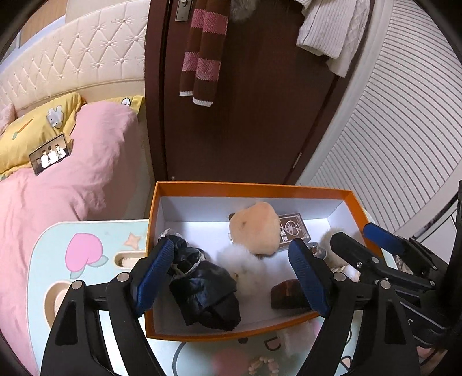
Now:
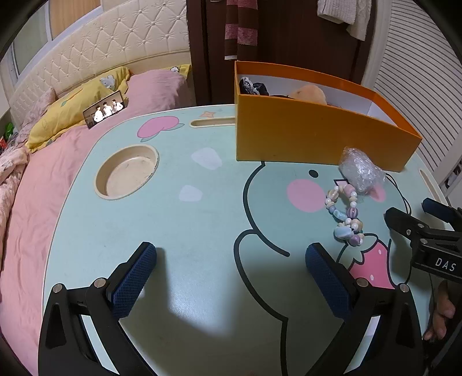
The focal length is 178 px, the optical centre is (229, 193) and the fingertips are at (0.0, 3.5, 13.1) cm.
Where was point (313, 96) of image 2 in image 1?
[261, 233]
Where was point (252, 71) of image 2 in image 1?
[179, 193]
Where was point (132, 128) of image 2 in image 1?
[61, 243]
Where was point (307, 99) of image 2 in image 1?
[250, 246]
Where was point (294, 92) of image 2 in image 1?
[238, 223]
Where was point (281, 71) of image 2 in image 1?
[221, 189]
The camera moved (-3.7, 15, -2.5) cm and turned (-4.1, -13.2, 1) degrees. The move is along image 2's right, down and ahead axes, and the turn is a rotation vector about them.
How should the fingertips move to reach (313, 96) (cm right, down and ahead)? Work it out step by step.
Same point in image 1: (261, 233)
Lens distortion: too large to triangulate
Depth by eye ≈ 18.4 cm
Right of the camera ≈ 10.7 cm
Down from the camera ≈ -12.4 cm
Offset = (right, down, depth) - fingertips = (10.7, -12.4, 18.4) - (0.0, 3.5, 13.1) = (10.7, -15.9, 5.3) cm
Between the fingers? no
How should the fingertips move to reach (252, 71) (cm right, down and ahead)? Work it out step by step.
Same point in image 1: (179, 193)
Lens distortion: too large to triangulate
Depth by eye ≈ 19.3 cm
Right of the camera ≈ 3.0 cm
Down from the camera ≈ -16.2 cm
Offset = (right, down, depth) - fingertips = (3.0, -16.2, 19.3) - (0.0, 3.5, 13.1) = (3.0, -19.7, 6.2) cm
Between the fingers? no
